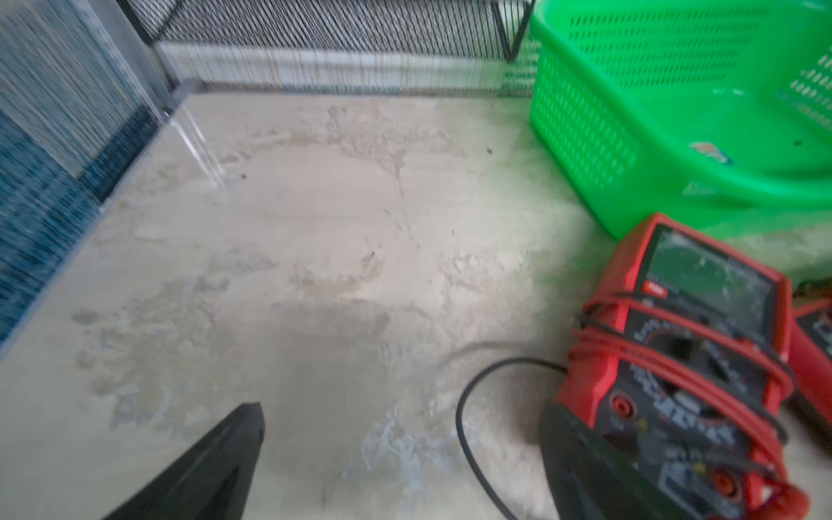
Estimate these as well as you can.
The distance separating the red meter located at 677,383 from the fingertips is 13 centimetres.
